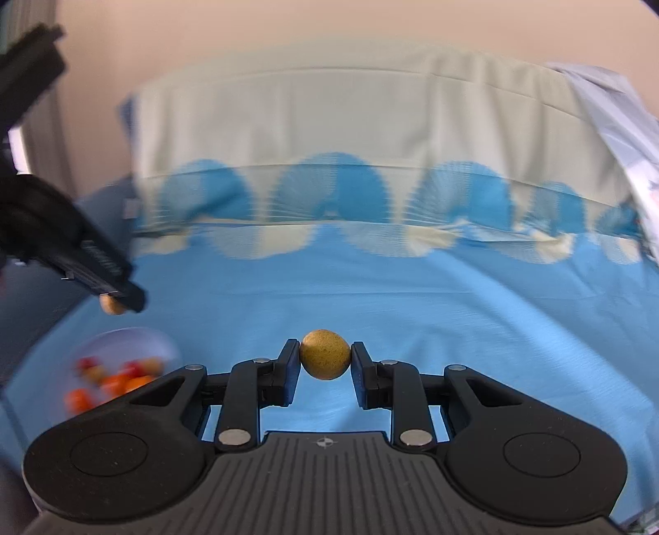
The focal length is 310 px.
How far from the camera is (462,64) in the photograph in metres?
0.496

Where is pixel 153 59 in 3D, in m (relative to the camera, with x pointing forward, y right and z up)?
(0.609, -0.494, 0.619)

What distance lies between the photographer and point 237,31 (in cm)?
56.8

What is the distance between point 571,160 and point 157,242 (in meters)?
1.011

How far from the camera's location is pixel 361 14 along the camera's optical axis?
518mm

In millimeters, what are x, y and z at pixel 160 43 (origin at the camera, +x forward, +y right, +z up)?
(583, -466, 655)

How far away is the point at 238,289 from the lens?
0.488 metres

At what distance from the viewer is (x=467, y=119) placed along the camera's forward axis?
533 mm

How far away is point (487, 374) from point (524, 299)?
0.146 meters

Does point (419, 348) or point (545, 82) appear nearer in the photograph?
point (419, 348)

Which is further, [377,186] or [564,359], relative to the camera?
[377,186]

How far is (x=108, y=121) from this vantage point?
27.97 inches

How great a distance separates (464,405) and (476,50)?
74.8 centimetres

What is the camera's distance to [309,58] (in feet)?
1.701

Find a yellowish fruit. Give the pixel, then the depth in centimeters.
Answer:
(325, 359), 12.5 centimeters

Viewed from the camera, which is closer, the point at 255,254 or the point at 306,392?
the point at 306,392

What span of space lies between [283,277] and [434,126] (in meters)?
0.428

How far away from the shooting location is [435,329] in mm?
384
